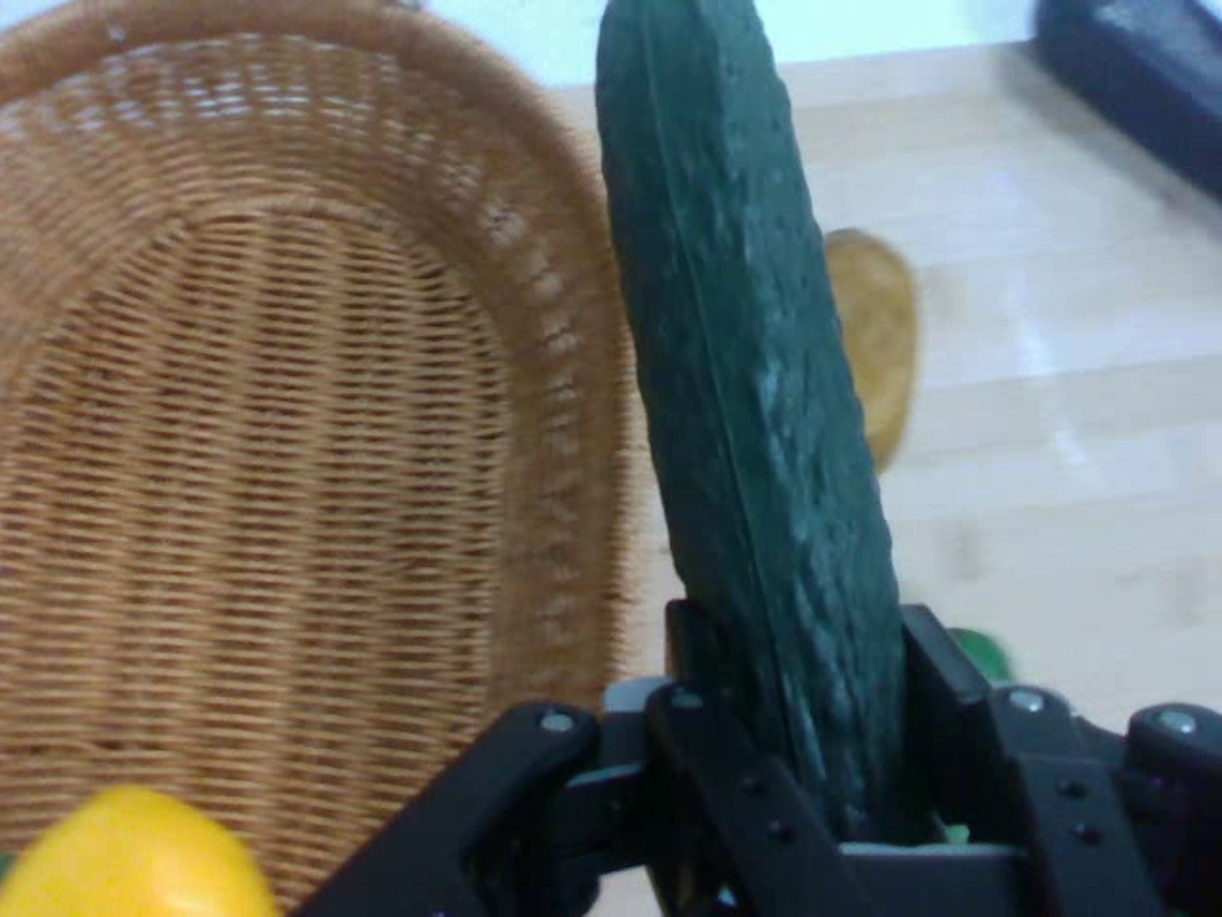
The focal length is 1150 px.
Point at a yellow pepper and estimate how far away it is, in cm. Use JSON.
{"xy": [134, 856], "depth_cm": 30.6}
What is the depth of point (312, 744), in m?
0.38
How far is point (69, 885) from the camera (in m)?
0.30
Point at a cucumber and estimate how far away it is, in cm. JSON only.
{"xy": [755, 423], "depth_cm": 15.0}
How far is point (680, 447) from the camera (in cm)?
15.7
